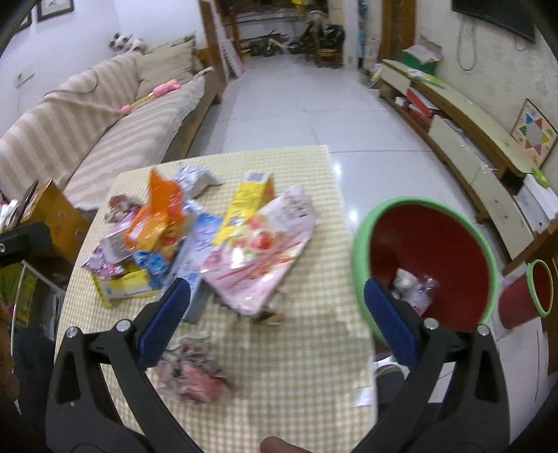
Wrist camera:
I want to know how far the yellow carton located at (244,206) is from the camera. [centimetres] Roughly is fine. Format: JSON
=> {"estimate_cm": 27}
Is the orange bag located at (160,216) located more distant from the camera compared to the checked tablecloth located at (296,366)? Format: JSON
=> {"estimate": true}
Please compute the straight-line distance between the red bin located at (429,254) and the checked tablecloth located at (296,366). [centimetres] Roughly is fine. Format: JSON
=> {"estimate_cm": 31}
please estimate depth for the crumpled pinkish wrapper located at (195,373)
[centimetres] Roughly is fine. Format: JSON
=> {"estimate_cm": 15}
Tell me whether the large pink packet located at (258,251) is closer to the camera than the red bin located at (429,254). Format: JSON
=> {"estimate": true}
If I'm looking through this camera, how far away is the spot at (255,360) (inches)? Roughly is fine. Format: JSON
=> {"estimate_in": 8}
